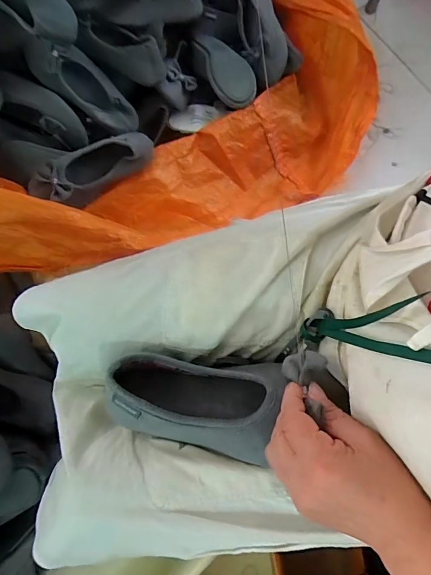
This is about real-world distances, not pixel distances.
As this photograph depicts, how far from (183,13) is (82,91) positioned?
0.301 meters

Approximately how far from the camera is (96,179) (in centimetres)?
70.9

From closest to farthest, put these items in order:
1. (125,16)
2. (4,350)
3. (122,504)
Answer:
(122,504) < (4,350) < (125,16)

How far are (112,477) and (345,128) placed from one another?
2.687ft

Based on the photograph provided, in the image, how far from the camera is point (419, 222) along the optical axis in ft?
0.948

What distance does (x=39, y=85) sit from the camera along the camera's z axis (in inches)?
29.98

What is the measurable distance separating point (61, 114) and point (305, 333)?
0.665 m

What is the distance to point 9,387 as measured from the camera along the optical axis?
2.188 ft

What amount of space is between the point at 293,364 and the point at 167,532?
191 mm

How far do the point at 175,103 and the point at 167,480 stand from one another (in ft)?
2.403

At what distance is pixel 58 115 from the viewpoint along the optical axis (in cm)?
73.3

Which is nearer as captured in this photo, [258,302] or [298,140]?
[258,302]

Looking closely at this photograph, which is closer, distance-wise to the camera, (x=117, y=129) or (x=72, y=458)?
(x=72, y=458)

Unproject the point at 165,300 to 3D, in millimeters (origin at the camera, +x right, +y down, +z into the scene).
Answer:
(-51, 13, 375)

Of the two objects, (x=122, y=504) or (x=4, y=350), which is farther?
(x=4, y=350)

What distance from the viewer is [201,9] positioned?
0.854 meters

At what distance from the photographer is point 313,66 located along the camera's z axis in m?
0.960

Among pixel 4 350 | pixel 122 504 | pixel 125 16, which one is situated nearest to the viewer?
pixel 122 504

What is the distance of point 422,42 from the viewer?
3.314 ft

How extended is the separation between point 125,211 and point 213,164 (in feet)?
0.728

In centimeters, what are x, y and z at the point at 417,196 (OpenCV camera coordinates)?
(16.4, -7.4, 30.0)

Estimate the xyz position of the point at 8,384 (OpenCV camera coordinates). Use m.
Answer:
(-0.375, 0.176, 0.668)

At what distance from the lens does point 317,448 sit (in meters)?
0.254
